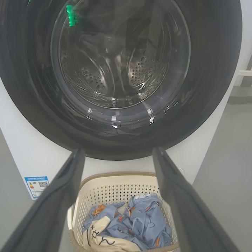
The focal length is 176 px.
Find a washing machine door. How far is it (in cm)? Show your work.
Pixel: (15, 87)
Edge pixels: (1, 80), (230, 80)
Apparent span = 230 - 1 = 229 px
Real span ≈ 46.6 cm
Depth = focal length * real span / apparent span = 176 * 46.6 / 229 = 35.8 cm
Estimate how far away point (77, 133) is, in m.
0.418
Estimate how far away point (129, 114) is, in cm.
46.9
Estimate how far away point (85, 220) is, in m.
0.500
